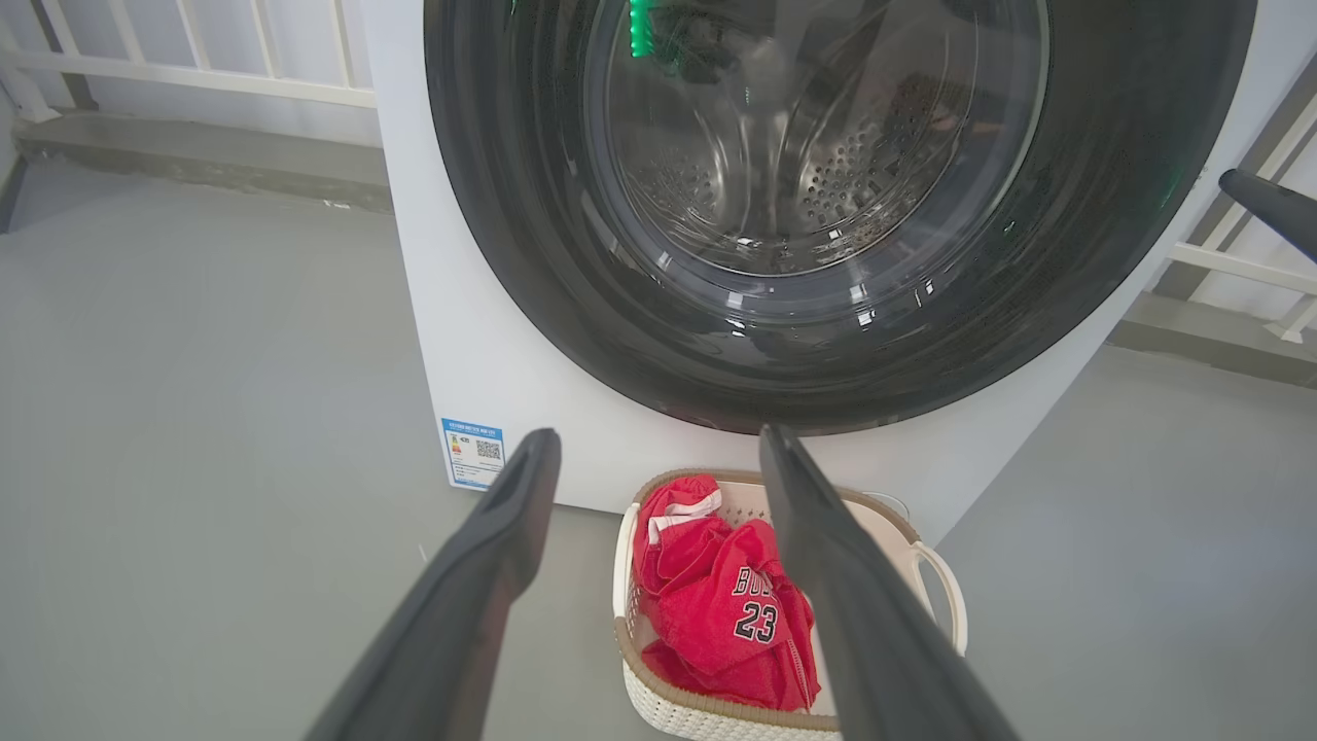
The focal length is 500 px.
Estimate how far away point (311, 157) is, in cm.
125.1
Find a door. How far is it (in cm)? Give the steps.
Pixel: (514, 205)
Edge pixels: (463, 218), (1173, 218)
Apparent size = 1173 − 463 = 710 px
Real size ≈ 49.6 cm
Distance = focal length × real size ÷ apparent size = 500 × 49.6 ÷ 710 = 34.9 cm
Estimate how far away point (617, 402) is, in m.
0.520
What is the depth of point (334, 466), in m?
0.672
